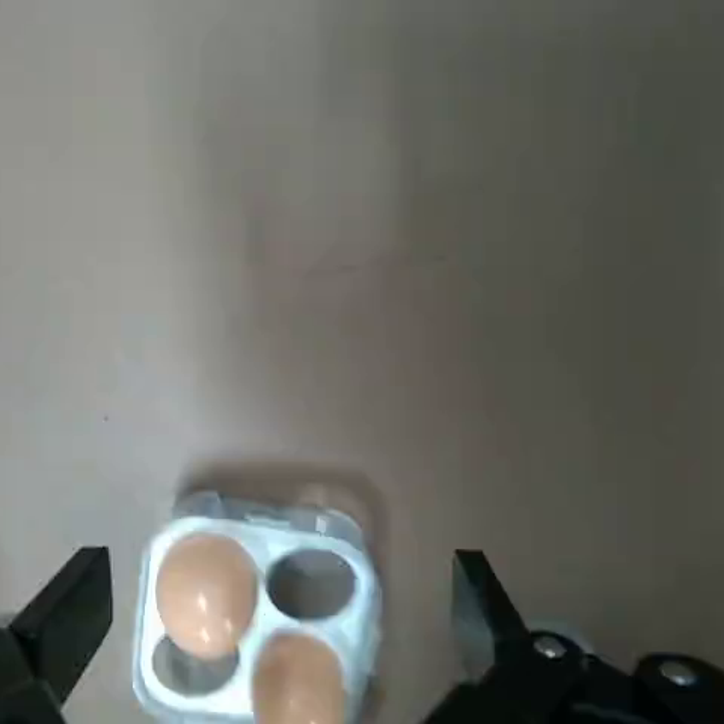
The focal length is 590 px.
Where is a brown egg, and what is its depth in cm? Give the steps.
Pixel: (208, 576)
Edges: (206, 534), (206, 658)
Span in the image = 658 - 534 = 124 px
Actual span ≈ 4.8 cm
Depth = focal length * actual span / span in the image = 590 * 4.8 / 124 = 22.8 cm
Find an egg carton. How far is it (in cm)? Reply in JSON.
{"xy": [178, 687], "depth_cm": 26.7}
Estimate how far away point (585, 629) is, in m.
0.294
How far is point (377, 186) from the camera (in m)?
0.252
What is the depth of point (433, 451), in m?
0.276
